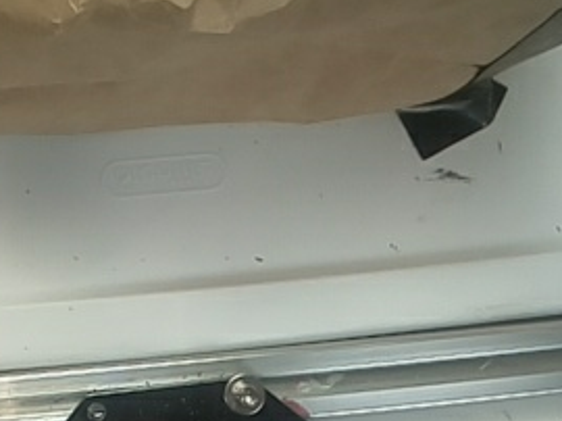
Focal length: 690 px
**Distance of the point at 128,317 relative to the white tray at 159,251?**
30 mm

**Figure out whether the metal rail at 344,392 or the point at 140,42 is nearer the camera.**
the point at 140,42

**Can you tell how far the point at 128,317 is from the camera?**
271 mm

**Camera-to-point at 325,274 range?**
292 mm

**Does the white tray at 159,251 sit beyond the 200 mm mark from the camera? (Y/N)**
Y

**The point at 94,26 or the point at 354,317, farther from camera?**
the point at 354,317

